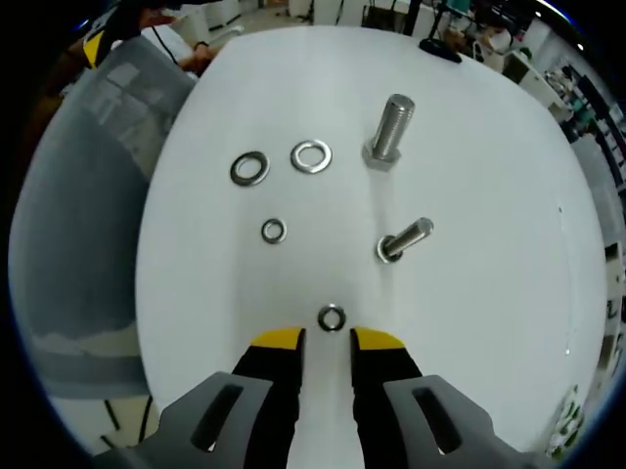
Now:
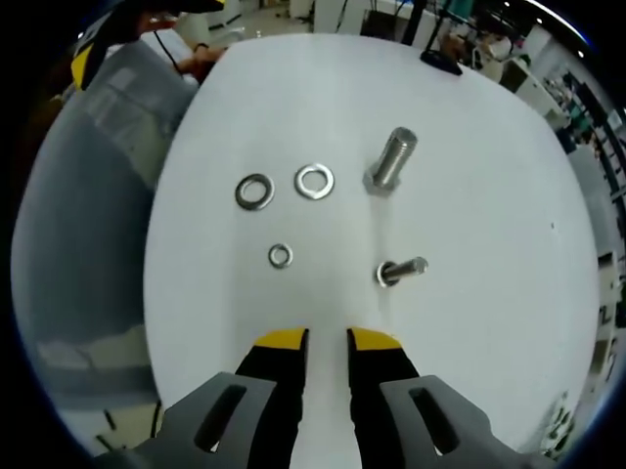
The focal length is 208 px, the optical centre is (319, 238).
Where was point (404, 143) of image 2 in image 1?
[401, 107]
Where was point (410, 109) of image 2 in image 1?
[409, 91]
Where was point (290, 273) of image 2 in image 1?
[285, 248]
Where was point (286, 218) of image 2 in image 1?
[281, 192]
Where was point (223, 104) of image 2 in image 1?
[222, 90]
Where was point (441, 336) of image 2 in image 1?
[450, 320]
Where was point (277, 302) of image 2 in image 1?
[270, 280]
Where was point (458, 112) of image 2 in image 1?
[458, 96]
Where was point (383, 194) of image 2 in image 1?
[383, 168]
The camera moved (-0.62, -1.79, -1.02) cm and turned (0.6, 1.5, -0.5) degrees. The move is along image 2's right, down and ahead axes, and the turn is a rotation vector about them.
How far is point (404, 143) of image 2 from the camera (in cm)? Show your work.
Match in image 1: (401, 107)
Lens distortion: too large to triangulate
Estimated depth: about 11.6 cm
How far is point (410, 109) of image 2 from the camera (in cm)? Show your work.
Match in image 1: (409, 91)
Lens distortion: too large to triangulate
Estimated depth: about 21.4 cm
